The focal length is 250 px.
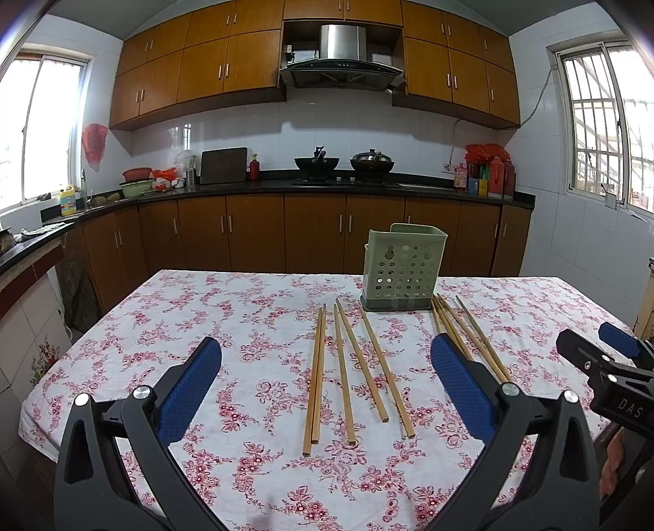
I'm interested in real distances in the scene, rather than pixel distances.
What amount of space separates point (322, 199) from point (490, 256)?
1338 millimetres

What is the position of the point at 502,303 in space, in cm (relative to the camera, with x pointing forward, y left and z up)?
(44.7, -38.5, -8.3)

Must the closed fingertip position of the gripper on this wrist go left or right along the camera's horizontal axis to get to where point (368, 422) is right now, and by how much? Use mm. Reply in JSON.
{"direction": "right", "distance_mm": 43}

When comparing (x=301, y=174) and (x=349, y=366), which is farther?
(x=301, y=174)

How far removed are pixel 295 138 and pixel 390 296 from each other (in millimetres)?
1835

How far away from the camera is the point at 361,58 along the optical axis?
4.471 ft

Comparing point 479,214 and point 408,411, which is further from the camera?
point 479,214

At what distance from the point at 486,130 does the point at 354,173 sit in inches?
56.50

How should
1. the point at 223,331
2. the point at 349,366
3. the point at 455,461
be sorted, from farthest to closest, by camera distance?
the point at 223,331 > the point at 349,366 > the point at 455,461

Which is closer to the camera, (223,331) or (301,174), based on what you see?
(223,331)

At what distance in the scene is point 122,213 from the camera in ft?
4.212

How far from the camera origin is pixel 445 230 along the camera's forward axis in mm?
1574

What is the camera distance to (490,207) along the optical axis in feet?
4.950

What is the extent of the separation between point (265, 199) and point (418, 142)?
1384 mm

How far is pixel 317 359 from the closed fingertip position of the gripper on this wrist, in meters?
0.198

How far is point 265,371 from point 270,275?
28.4cm

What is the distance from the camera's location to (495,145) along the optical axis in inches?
67.64

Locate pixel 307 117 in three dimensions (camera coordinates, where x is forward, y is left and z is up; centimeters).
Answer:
(179.4, 15.4, 120.8)

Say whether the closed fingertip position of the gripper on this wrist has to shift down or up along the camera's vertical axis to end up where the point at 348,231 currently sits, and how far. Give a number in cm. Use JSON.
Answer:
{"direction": "up", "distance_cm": 24.7}

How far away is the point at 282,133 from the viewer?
183.9 cm

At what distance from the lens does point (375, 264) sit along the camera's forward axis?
39.8cm

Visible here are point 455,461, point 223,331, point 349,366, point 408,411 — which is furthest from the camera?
point 223,331

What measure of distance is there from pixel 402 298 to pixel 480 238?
1.554 metres

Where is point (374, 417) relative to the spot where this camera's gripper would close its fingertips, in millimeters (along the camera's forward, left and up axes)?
(96, -51, -124)

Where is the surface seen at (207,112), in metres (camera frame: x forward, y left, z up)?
(1.734, 1.040, 1.342)

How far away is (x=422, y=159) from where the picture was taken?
6.295 ft

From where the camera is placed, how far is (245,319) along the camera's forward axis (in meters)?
0.393
